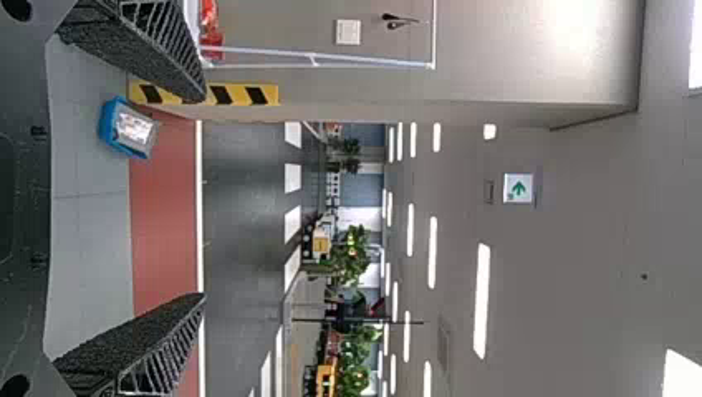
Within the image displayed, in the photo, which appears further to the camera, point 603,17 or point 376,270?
point 376,270

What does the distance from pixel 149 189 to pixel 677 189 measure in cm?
275.0

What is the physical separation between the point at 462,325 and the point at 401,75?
383.8 cm

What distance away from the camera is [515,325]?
3188 mm

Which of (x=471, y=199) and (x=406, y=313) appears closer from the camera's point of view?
(x=471, y=199)

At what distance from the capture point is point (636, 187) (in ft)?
6.136

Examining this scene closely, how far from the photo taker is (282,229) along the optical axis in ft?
21.034

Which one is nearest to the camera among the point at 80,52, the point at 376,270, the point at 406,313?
the point at 80,52

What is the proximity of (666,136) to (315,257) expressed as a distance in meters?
7.848

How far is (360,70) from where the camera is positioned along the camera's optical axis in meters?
1.872

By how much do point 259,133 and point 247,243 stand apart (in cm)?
144.5

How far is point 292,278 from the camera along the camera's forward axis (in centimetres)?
763.8

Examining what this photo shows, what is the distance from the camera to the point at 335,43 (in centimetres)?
187.2

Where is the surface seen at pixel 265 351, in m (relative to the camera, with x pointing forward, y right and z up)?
(5.218, -1.250, -2.261)

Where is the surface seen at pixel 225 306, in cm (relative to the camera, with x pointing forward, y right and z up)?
(352.0, -123.4, -108.3)

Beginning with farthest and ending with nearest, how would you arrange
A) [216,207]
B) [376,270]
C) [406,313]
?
[376,270] > [406,313] > [216,207]

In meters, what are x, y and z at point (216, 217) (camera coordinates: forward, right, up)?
(3.207, -1.211, -0.184)

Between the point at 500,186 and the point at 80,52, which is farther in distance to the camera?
the point at 500,186

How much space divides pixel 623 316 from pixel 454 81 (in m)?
1.582

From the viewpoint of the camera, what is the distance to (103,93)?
1.704 metres

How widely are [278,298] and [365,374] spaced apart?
5.822m

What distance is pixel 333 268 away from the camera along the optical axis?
885.3 centimetres

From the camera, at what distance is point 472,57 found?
6.098ft
